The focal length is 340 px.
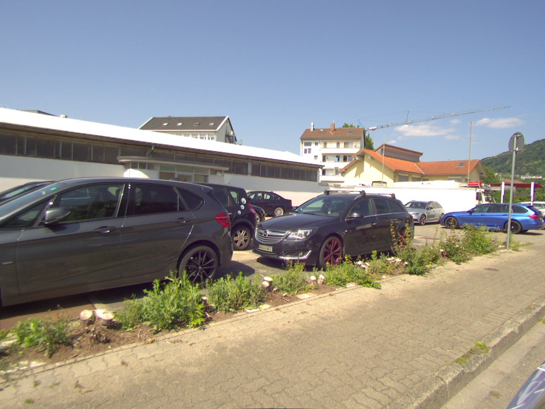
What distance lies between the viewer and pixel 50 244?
379 cm

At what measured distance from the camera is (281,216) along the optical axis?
716 cm

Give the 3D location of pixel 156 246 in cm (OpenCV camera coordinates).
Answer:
(-155, 55, 453)

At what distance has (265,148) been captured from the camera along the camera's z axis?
2745 centimetres

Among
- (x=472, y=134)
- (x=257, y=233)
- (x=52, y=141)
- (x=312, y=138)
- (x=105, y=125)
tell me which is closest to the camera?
(x=257, y=233)

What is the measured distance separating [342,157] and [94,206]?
6747cm

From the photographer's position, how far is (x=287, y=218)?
6.85 metres

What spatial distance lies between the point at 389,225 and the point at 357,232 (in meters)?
1.24

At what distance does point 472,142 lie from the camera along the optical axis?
71.6ft

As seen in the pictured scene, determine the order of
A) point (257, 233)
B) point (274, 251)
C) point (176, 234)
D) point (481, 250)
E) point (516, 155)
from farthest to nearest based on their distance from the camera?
point (516, 155) > point (481, 250) > point (257, 233) > point (274, 251) > point (176, 234)

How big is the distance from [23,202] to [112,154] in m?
13.9

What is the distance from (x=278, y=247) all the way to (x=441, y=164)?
51793mm

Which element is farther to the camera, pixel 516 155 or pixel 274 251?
pixel 516 155

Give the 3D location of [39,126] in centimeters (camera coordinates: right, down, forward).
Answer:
(-979, -314, 1428)

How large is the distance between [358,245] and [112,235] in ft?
15.7

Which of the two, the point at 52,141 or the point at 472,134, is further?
the point at 472,134

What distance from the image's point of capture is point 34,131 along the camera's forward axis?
1462 centimetres

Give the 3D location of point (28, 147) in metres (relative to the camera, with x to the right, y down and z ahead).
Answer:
(-10.35, -2.35, 14.46)

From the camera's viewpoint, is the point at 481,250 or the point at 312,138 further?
the point at 312,138

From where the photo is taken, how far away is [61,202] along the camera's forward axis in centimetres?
403

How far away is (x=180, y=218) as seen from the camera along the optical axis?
15.8 ft

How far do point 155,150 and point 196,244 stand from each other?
46.7 ft

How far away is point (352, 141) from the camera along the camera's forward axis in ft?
227
